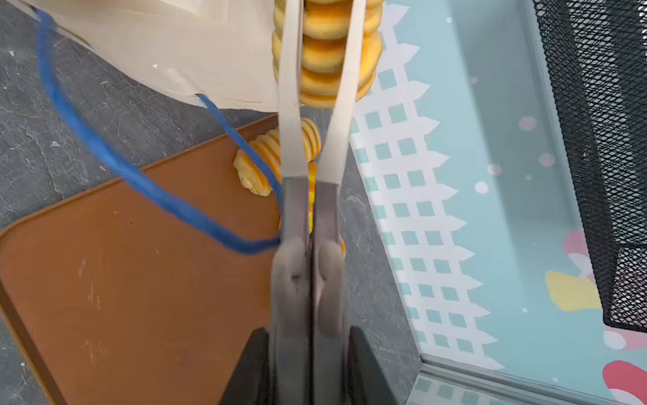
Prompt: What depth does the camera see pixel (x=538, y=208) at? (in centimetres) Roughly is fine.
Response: 54

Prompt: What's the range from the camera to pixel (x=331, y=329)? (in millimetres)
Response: 81

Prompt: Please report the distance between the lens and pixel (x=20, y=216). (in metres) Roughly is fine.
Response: 0.26

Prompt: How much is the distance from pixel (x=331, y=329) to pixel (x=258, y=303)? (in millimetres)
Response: 382

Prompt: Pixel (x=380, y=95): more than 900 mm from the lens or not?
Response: nope

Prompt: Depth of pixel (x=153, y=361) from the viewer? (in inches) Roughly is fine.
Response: 13

